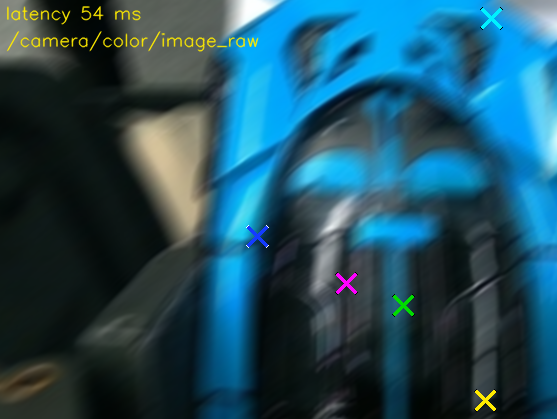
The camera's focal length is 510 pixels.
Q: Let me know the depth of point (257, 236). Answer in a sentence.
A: The camera is 83 mm from point (257, 236).
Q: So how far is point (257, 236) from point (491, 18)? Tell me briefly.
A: Approximately 57 mm.
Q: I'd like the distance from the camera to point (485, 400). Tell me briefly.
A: Somewhere near 72 mm.
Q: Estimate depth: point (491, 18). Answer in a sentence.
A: Point (491, 18) sits about 89 mm away.
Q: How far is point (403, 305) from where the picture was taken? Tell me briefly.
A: About 75 mm from the camera.
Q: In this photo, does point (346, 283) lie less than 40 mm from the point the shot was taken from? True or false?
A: false
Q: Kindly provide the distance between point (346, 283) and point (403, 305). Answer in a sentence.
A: I'd say 9 mm.
